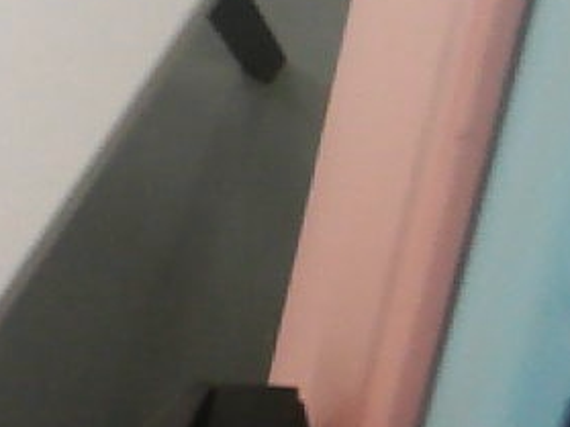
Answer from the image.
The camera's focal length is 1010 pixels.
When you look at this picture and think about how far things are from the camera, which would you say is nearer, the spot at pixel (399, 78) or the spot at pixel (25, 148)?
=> The spot at pixel (399, 78)
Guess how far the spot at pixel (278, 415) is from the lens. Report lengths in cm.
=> Roughly 10.6 cm
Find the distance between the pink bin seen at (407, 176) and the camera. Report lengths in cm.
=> Roughly 10.4 cm
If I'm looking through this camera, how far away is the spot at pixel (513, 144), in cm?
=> Roughly 9.0 cm
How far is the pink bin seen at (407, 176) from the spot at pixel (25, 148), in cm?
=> Roughly 29.9 cm
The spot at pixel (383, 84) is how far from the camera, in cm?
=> Roughly 11.5 cm
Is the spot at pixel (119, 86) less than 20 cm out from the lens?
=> No
